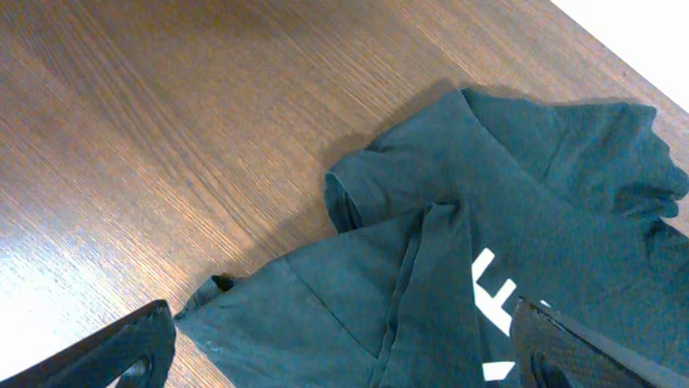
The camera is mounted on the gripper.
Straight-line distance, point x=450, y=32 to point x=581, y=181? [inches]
about 8 inches

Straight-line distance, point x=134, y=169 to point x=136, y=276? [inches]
about 4 inches

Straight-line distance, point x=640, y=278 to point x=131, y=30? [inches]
about 21 inches

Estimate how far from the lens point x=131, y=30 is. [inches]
about 13 inches

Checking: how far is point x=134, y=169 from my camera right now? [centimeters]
about 30 centimeters

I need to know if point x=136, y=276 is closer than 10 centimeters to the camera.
no

